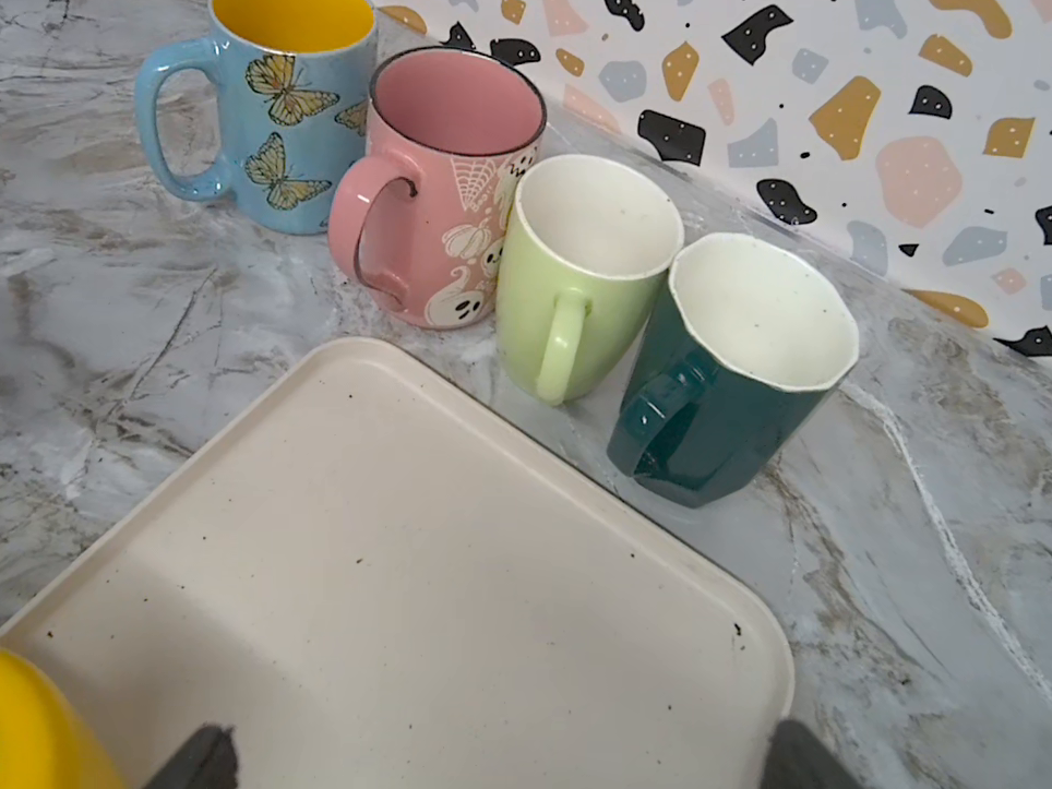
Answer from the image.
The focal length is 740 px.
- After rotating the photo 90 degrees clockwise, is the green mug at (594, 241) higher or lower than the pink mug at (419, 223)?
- Lower.
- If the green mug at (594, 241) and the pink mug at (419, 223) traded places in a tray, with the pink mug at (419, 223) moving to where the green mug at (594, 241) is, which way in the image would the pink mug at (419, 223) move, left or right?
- Right.
